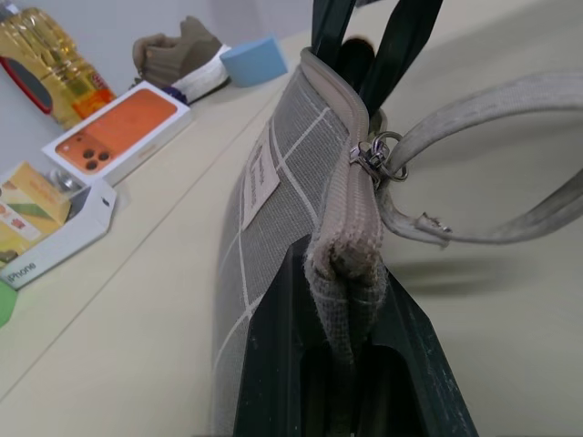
Prompt: Along the viewing direction, how far away is point column 181, row 84?
A) 16 inches B) 11 inches C) 35 inches D) 24 inches
Response: D)

Prompt: Find the depth of point column 198, row 195.
A) 13 inches B) 25 inches C) 49 inches
Response: A)

Prompt: Taking point column 265, row 327 as the reference, how far behind it is point column 81, row 311 in depth?
A) 4 inches B) 2 inches C) 8 inches D) 17 inches
Response: C)

Prompt: what's the real distance point column 265, row 327 to point column 81, row 311
A) 10 inches B) 5 inches
Response: A)

Prompt: Tell me which of point column 131, row 200 and point column 348, row 391 sits nearer to the lens.
A) point column 131, row 200 B) point column 348, row 391
Response: B)

Prompt: Estimate the distance from the camera to point column 310, row 213.
A) 9 inches B) 4 inches
Response: B)

Prompt: How distant is point column 131, row 200 from point column 310, row 213?
A) 47 inches B) 14 inches C) 86 inches D) 25 inches
Response: B)

